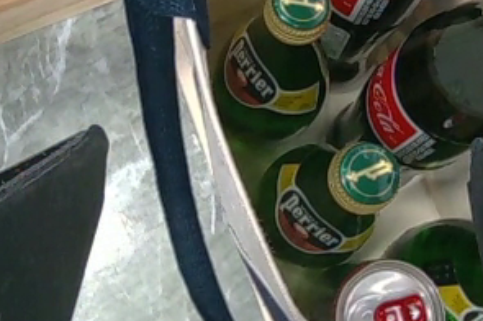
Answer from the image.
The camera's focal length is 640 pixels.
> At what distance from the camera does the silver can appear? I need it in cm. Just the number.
29.0
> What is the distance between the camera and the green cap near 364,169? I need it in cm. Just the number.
25.2
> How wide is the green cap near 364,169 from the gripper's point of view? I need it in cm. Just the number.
2.8
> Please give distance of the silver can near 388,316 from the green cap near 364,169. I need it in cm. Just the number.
8.3
